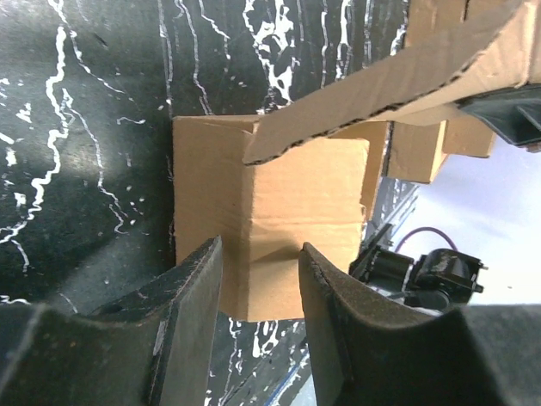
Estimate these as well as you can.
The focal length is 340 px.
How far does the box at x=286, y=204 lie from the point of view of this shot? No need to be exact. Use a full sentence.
From the lens, the box at x=286, y=204 is about 14 centimetres away.

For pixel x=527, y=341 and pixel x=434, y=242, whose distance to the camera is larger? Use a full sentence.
Of pixel x=527, y=341 and pixel x=434, y=242, the camera is farther from pixel x=434, y=242.

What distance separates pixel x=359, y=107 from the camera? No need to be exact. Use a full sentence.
The estimated depth of pixel x=359, y=107 from the camera is 9 centimetres.

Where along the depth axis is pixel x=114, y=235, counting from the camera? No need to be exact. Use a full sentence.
In camera coordinates, pixel x=114, y=235 has a depth of 15 centimetres.

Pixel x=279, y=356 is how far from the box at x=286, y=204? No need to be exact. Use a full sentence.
The vector from the box at x=286, y=204 to pixel x=279, y=356 has a length of 26 centimetres.

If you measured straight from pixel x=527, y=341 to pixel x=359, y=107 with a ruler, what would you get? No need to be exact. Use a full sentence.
Pixel x=527, y=341 and pixel x=359, y=107 sit about 7 centimetres from each other.

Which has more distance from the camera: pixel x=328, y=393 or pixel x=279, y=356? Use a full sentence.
Between pixel x=328, y=393 and pixel x=279, y=356, the one that lies farther from the camera is pixel x=279, y=356.

